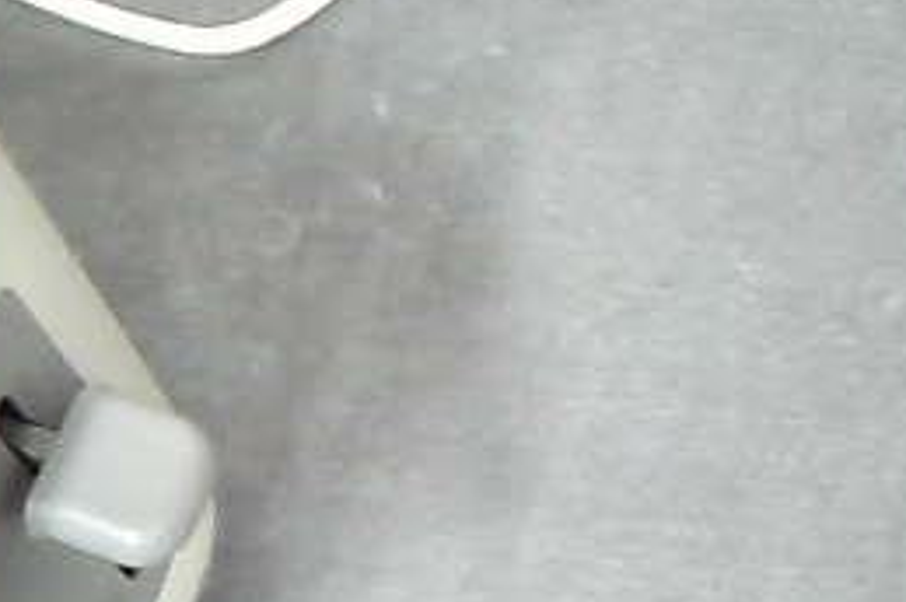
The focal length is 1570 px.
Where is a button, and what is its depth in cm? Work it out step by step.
Pixel: (117, 481)
Edge pixels: (1, 433), (203, 511)
Size in pixels = sqrt((203 - 1)^2 + (511 - 433)^2) = 217 px
True size ≈ 3.7 cm
Distance from the camera = focal length * true size / size in pixels = 1570 * 3.7 / 217 = 26.8 cm
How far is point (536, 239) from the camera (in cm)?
41.4
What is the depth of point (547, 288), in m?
0.408
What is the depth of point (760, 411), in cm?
38.4
